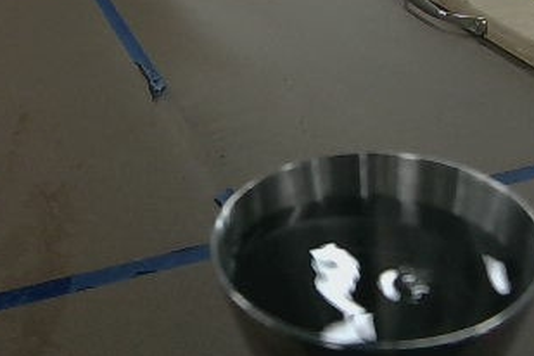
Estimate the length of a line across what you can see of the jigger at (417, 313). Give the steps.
Physical span ≈ 6.2 cm
Edge pixels: (234, 313), (522, 313)
Apparent span = 522 - 234 = 288 px
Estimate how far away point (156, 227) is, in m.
0.352
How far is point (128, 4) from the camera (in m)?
0.611
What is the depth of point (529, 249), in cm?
19.5
